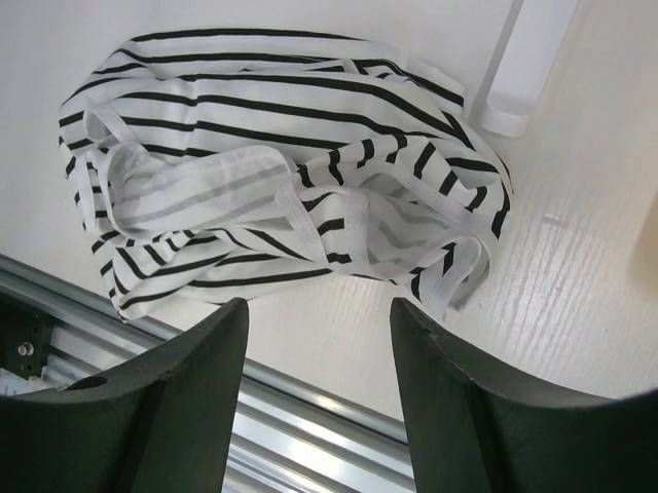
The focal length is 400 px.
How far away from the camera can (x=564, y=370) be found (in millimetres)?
268

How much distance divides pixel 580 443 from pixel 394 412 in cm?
27.8

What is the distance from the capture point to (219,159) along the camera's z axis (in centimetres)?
25.3

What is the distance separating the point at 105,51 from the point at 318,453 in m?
0.383

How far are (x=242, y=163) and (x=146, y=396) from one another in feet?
0.680

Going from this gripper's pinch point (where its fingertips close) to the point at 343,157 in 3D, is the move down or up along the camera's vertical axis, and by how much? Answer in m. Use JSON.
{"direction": "up", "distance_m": 0.066}

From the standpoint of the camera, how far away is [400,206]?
24.3cm

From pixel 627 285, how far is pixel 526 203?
8.0 centimetres

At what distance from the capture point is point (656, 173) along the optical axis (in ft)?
0.796

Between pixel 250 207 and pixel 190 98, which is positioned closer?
pixel 250 207

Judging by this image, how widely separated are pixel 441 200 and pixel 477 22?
129mm

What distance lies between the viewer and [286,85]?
249 mm

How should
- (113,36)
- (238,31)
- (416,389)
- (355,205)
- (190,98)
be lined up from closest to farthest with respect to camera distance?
(416,389) → (355,205) → (190,98) → (238,31) → (113,36)

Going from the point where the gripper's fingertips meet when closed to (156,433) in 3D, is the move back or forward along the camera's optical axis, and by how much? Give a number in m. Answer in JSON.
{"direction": "back", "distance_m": 0.081}

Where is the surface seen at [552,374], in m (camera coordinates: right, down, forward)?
(0.152, 0.084, 0.270)

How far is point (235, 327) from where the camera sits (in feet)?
0.413

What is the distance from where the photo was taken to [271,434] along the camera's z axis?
0.334 meters

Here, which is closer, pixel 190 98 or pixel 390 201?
pixel 390 201

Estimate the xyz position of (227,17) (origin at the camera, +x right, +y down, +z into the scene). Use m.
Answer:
(-0.078, -0.180, 0.309)

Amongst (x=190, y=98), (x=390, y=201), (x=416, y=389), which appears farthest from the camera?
(x=190, y=98)

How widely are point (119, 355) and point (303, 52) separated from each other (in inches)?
12.16

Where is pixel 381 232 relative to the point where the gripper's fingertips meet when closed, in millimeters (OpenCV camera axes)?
(34, -30, 80)

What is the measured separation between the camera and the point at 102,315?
0.374 meters

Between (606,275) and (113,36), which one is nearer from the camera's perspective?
(606,275)

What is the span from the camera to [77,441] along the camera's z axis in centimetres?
5.1

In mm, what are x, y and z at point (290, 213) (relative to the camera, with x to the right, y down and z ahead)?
(-19, -18, 197)

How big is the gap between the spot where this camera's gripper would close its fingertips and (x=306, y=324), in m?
0.172
